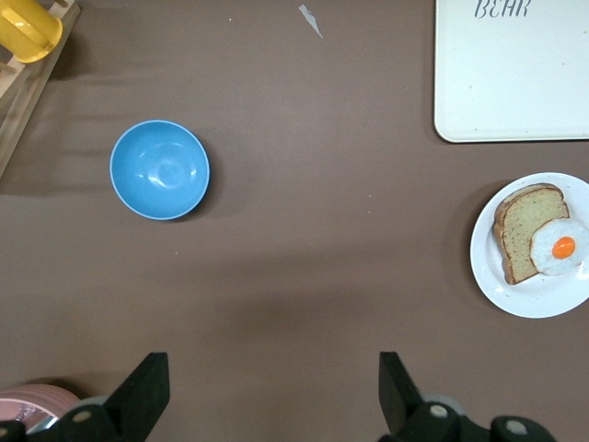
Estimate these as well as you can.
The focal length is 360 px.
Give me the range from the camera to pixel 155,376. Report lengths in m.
0.136 meters.
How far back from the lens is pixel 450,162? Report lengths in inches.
That's 21.2 inches.
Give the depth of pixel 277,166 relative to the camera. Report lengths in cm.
Close to 53.4 centimeters.
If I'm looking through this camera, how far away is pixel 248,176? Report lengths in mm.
Maybe 535 millimeters.
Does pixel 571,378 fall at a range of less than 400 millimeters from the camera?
no
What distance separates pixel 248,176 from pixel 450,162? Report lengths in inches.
The distance is about 12.1 inches.
